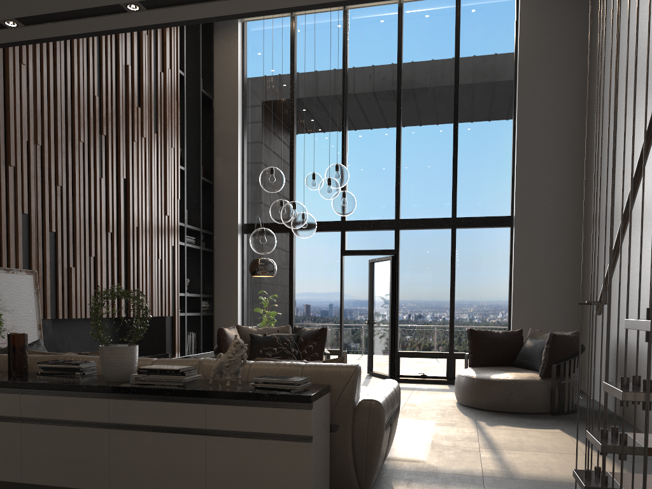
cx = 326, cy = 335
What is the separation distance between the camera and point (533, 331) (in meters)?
7.16

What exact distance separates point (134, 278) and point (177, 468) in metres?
4.28

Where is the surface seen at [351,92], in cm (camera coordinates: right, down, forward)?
(40, -384, 881)

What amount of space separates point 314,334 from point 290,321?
6.57ft

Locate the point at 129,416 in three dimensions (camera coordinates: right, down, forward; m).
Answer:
(-1.06, 0.44, 3.02)

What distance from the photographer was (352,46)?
8.77 meters

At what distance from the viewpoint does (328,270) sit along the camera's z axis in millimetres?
9026

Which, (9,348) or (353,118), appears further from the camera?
(353,118)

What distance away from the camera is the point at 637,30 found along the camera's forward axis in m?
1.75

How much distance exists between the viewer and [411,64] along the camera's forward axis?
8.57 metres

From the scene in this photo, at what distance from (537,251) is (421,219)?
175cm

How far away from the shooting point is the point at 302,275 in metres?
9.13

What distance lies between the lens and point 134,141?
663cm

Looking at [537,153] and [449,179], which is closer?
[537,153]

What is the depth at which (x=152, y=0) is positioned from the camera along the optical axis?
109 inches

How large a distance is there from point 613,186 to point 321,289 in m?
7.00

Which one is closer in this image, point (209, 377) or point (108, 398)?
point (108, 398)

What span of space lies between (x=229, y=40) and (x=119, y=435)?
7.96m

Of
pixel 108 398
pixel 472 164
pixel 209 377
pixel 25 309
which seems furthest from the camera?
pixel 472 164

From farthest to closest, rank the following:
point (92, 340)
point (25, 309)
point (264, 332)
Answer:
1. point (264, 332)
2. point (92, 340)
3. point (25, 309)

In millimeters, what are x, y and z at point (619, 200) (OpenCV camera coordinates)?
(3240, -1481, 6144)

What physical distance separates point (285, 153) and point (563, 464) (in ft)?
22.3

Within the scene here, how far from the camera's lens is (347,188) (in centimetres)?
889
